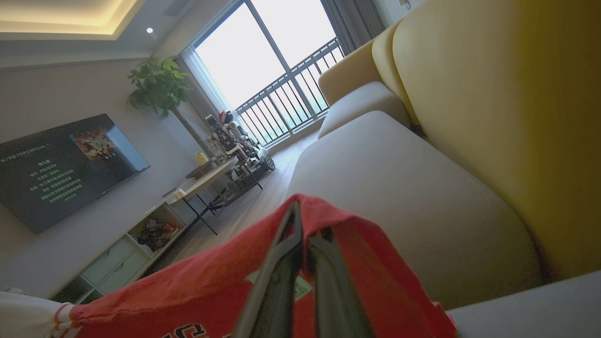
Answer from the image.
distance from camera to the spot at [385, 132]? Answer in a sentence.

From the lens, the spot at [385, 132] is about 0.88 meters away.

From this vantage point, how far off is the spot at [245, 197]? Answer in a sentence.

The spot at [245, 197] sits 2.68 meters from the camera.

What's the distance from my viewpoint to the spot at [376, 113]? Answer in a sentence.

From the lens, the spot at [376, 113] is about 1.19 meters away.

Can you tell how far the spot at [124, 178] is from the camera? Answer in a sentence.

The spot at [124, 178] has a depth from the camera of 2.39 meters.

Report the point-to-point distance between the spot at [184, 176] and the spot at [124, 178]. Answer in a sentence.

The direct distance between the spot at [184, 176] and the spot at [124, 178] works out to 0.77 meters.

From the camera's point of view, which is nearer: the spot at [374, 63] or the spot at [483, 266]? Answer in a sentence.

Of the spot at [374, 63] and the spot at [483, 266], the lower depth value goes to the spot at [483, 266].

Please compute the straight-line distance between the spot at [385, 132] and the spot at [374, 63]. Answer in a sentence.

The real-world distance between the spot at [385, 132] and the spot at [374, 63] is approximately 1.71 meters.

How far into the scene is the spot at [184, 176], counting from the camera? Answer in a sentence.

The range from the camera to the spot at [184, 176] is 3.10 meters.

